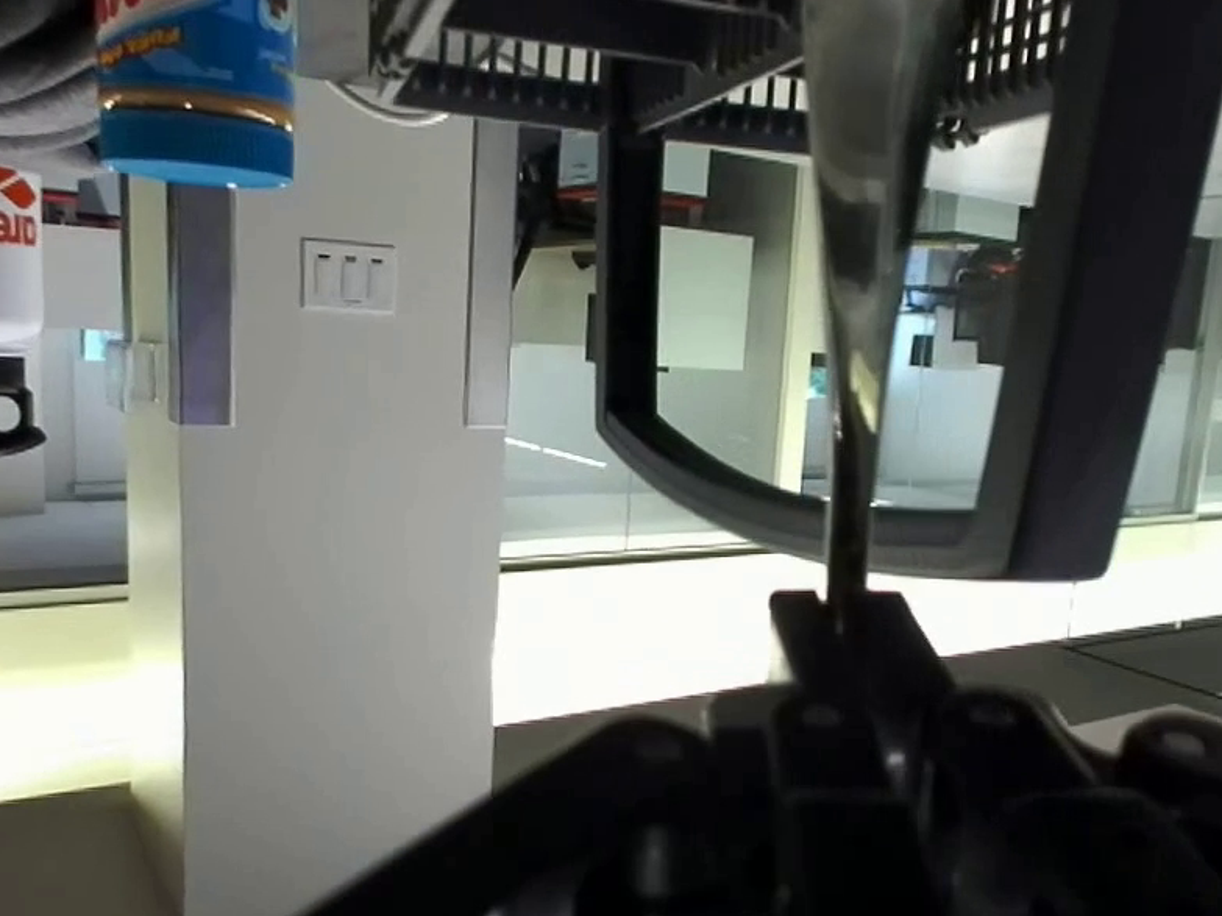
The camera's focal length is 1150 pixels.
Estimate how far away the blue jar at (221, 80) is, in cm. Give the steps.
Physical size ≈ 6.7 cm
Edges: (100, 80), (292, 80)
Apparent size = 292 − 100 = 192 px
Distance from the camera = focal length × physical size / apparent size = 1150 × 6.7 / 192 = 40.1 cm
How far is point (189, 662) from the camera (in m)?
1.763
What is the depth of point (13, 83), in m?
0.458
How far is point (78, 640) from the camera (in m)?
2.961
